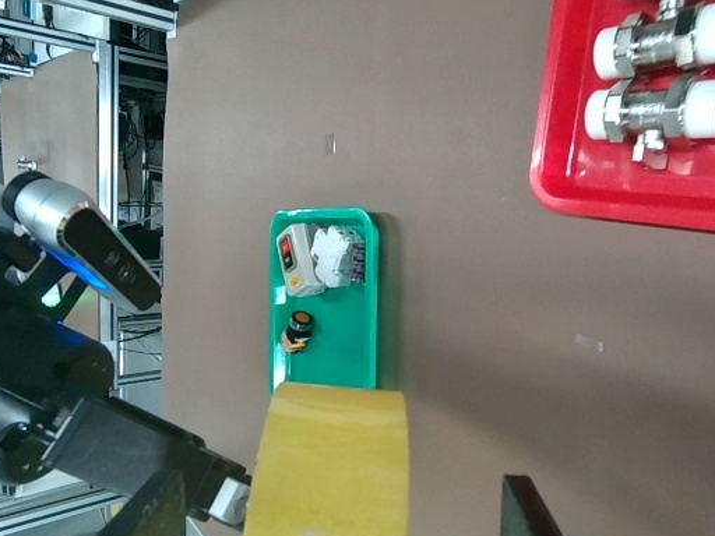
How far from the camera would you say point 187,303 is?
125.9 centimetres

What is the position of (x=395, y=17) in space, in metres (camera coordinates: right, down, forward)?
(0.049, -0.315, 0.690)

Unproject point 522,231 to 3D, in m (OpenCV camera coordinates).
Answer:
(0.170, -0.038, 0.548)

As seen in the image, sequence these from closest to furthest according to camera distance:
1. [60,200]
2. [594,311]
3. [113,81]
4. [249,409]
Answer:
[60,200] → [594,311] → [249,409] → [113,81]

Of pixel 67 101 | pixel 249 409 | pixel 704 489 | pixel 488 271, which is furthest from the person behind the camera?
pixel 67 101

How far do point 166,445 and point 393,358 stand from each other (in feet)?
1.631

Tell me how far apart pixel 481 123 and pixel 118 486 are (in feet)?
1.635

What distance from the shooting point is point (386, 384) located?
0.725m

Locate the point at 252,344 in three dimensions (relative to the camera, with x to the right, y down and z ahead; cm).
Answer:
(-19.6, 14.3, 101.9)

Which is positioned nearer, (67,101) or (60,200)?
(60,200)

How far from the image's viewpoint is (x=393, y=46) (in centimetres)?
69.4

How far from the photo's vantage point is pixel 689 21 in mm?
376

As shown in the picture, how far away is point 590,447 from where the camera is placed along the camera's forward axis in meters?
0.493

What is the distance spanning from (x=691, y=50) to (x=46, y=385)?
452 millimetres

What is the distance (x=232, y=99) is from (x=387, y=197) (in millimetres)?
493

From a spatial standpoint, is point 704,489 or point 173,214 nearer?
point 704,489

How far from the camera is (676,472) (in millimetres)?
432

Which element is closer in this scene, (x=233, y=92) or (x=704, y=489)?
(x=704, y=489)

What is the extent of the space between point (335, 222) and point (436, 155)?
18.8 centimetres

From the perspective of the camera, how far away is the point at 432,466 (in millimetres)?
658

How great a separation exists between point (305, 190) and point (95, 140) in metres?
1.299

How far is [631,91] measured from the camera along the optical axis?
0.420 metres

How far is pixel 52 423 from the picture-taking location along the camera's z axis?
237 mm
